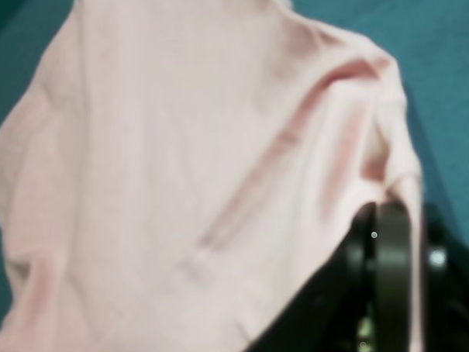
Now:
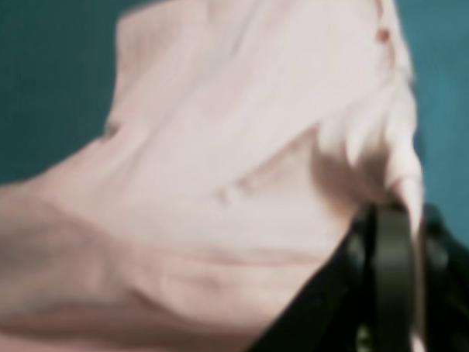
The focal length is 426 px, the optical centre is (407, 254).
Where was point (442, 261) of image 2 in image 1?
on the gripper
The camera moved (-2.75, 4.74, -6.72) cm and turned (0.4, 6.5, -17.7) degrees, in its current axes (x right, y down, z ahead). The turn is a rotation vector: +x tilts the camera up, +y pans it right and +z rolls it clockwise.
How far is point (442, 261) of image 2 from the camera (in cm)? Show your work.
Match in image 1: it moves with the camera, so can't triangulate
Depth ≈ 9.6 cm
